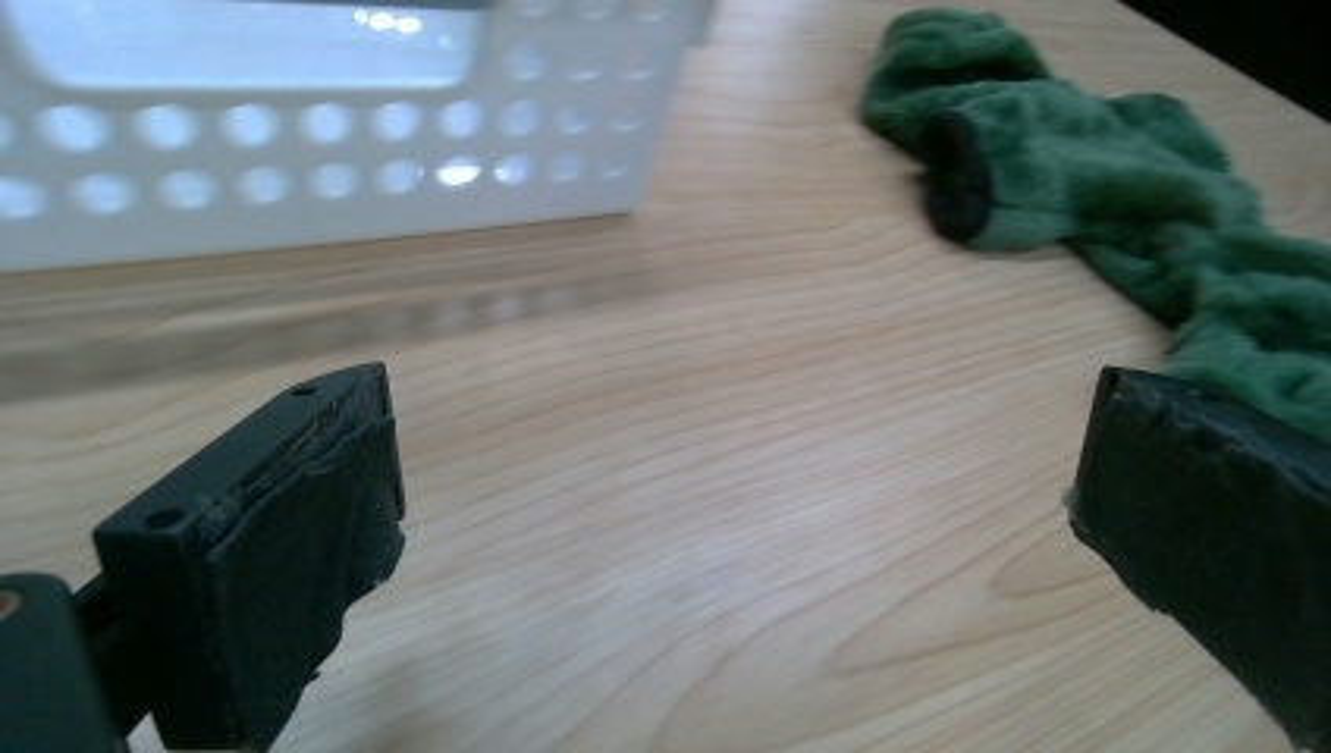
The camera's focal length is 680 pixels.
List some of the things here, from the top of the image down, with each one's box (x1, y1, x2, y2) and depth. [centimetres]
- white plastic basket: [0, 0, 713, 270]; 13.5 cm
- green cloth: [860, 9, 1331, 442]; 24.9 cm

